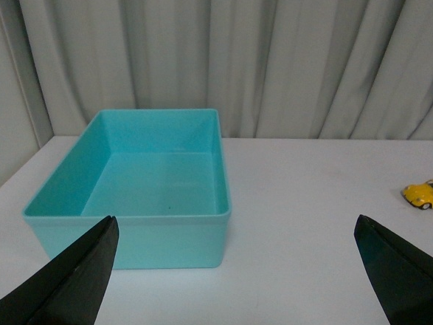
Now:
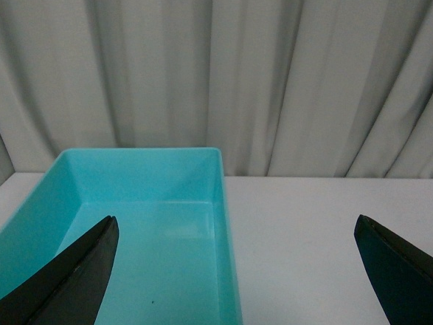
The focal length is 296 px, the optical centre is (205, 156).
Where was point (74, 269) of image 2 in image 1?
on the gripper
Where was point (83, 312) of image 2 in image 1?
on the gripper
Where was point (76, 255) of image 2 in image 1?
on the gripper
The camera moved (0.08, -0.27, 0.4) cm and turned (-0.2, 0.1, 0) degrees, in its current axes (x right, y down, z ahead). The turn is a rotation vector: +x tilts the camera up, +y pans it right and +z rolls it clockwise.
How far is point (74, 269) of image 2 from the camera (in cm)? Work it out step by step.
Same point in image 1: it moves with the camera, so can't triangulate
Depth by eye ≈ 7.3 cm
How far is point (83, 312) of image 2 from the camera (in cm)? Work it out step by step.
Same point in image 1: it moves with the camera, so can't triangulate
Depth by eye ≈ 7.8 cm
